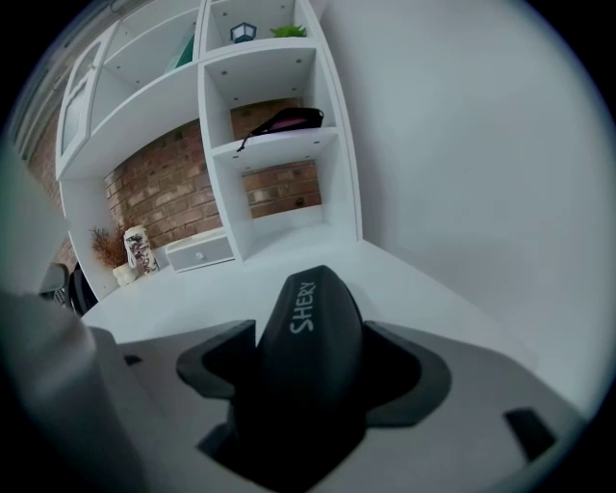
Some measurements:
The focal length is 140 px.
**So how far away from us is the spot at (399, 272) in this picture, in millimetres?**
about 202mm

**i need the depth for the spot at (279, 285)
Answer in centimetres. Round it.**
about 23cm

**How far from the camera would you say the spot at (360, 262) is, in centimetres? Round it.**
about 25cm

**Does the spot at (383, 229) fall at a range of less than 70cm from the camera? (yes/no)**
yes

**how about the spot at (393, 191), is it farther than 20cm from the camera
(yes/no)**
yes

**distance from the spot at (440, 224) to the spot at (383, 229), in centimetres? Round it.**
about 22cm

